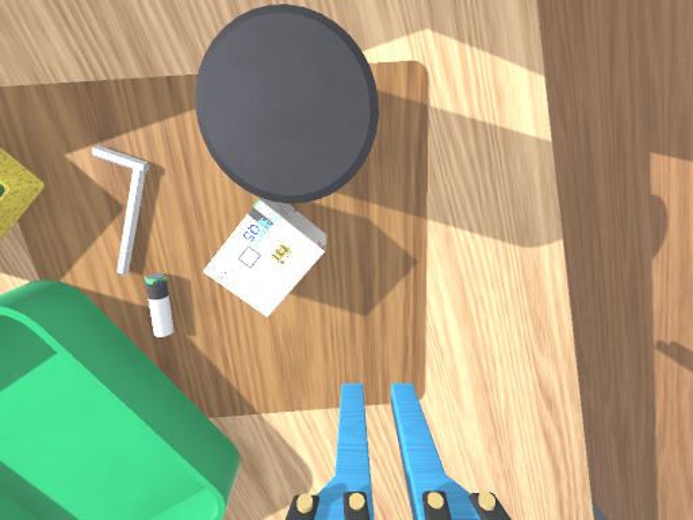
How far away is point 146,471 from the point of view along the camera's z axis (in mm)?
323

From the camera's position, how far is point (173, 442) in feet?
0.87

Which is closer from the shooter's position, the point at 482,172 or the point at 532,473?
the point at 482,172

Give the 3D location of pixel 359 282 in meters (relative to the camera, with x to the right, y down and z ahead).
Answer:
(0.011, 0.018, 0.273)

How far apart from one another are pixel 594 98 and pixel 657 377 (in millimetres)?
394

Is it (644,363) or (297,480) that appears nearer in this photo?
(297,480)

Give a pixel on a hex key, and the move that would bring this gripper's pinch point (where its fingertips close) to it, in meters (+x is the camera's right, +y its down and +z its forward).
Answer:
(131,203), offset (-0.169, -0.102, 0.088)

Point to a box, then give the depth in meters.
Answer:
(267,255), 0.214 meters

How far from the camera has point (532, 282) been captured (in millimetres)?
279

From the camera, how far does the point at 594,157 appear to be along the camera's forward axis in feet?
1.50

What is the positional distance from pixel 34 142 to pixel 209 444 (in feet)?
0.89

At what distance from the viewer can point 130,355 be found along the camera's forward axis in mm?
273

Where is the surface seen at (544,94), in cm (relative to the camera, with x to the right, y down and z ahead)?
(14.0, -11.7, 23.4)

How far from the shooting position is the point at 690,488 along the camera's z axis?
468mm

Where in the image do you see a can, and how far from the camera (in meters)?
[287,103], 0.130 meters

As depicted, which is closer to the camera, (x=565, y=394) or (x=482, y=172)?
(x=482, y=172)

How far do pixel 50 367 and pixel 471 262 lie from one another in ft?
1.21

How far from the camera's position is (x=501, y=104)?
235mm

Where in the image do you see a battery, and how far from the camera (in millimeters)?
(159,305), 258 millimeters

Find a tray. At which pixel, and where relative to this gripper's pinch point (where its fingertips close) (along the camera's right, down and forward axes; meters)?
(84, 434), offset (-0.257, 0.100, 0.155)

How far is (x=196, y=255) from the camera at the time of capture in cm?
26.1

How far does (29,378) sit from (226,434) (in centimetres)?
17.5
